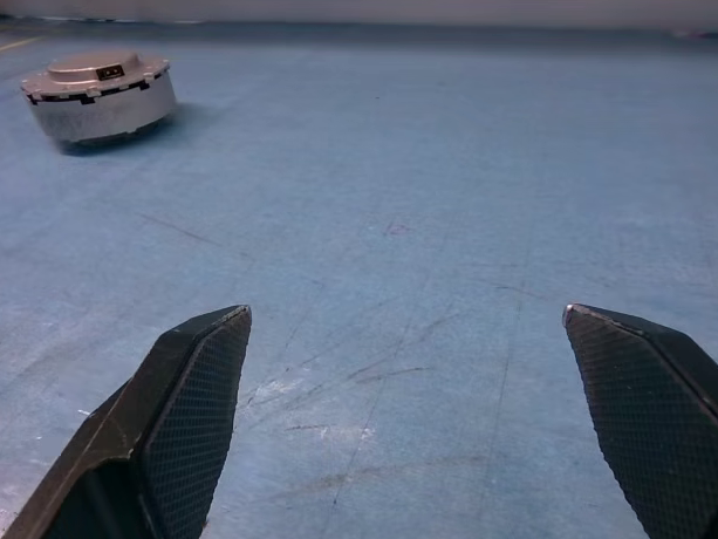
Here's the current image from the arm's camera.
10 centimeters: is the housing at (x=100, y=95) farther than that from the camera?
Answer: yes
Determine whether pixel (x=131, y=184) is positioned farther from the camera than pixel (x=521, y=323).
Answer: yes
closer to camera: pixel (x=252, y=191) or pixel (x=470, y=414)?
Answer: pixel (x=470, y=414)
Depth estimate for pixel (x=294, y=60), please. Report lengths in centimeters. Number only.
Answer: 45.9
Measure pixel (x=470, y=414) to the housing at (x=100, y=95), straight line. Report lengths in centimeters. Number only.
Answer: 29.3
